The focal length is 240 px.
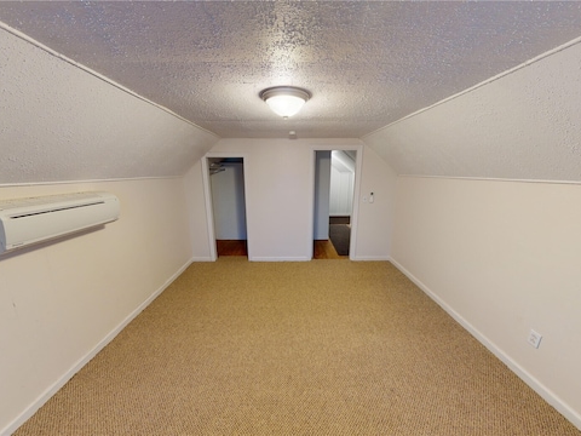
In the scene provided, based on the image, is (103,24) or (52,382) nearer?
(103,24)

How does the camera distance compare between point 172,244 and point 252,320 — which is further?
point 172,244

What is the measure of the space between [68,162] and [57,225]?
1.50ft

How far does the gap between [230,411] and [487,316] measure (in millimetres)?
2138

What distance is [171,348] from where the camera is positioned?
2.02m

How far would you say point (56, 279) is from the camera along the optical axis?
64.3 inches

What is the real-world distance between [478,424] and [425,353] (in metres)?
0.56

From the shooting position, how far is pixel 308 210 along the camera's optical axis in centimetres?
373

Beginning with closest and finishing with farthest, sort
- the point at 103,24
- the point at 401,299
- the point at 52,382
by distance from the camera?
the point at 103,24, the point at 52,382, the point at 401,299

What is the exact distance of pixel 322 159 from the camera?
14.9ft

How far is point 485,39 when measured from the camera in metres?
0.93

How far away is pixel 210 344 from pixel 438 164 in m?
2.78

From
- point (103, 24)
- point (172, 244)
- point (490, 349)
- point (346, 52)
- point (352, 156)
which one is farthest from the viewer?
point (352, 156)

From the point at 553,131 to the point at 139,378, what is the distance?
300 cm

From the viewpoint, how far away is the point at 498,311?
1935mm

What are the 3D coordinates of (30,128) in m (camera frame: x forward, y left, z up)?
(1.21, 1.32, 0.45)

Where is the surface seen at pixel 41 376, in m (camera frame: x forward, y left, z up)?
(1.53, 1.59, -1.01)

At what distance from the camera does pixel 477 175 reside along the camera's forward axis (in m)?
2.11

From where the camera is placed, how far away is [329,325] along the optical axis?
2.31 m

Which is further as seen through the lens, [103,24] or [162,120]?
[162,120]

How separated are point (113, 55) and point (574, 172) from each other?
97.8 inches

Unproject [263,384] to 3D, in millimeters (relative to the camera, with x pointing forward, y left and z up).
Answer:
(1688, 191, -1169)

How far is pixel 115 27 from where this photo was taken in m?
0.86
